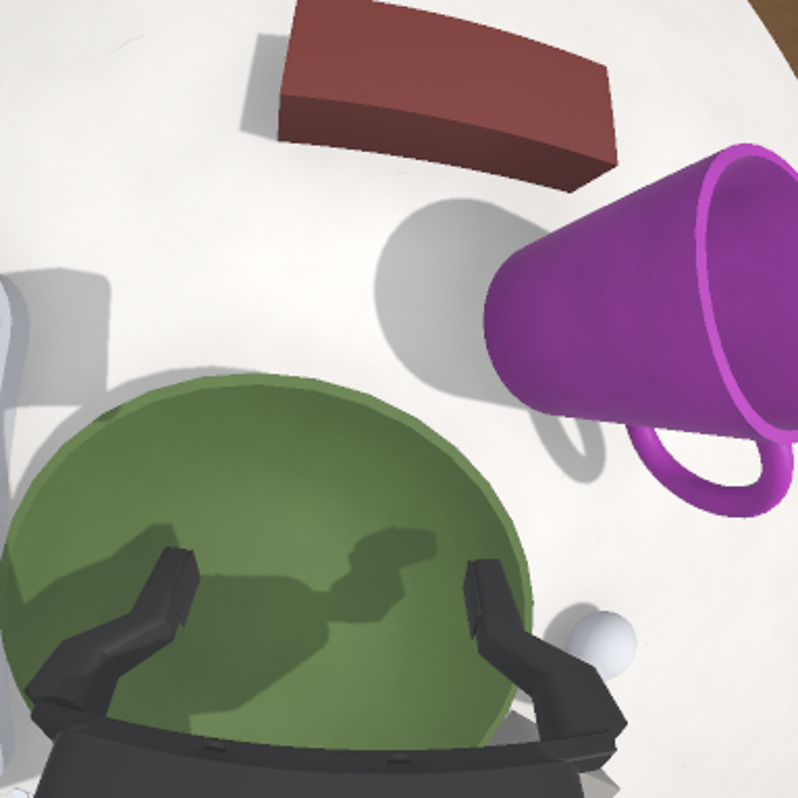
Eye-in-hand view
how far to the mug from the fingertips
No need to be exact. The separation between the fingertips and the mug measures 103 mm.
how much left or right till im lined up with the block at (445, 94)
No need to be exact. The lateral offset of the block at (445, 94) from the gripper fingertips is 34 mm to the right.
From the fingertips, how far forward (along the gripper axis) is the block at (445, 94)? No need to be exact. The gripper's remaining advance to be level with the block at (445, 94) is 70 mm.
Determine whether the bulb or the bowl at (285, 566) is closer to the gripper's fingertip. Between the bulb and the bowl, the closer to the fingers is the bowl.
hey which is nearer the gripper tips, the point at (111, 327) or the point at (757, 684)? If you compare the point at (111, 327) and the point at (757, 684), the one nearest the gripper jaws is the point at (111, 327).
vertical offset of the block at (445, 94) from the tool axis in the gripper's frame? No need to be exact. The tool-frame vertical offset from the gripper line to the block at (445, 94) comes out to 126 mm up.
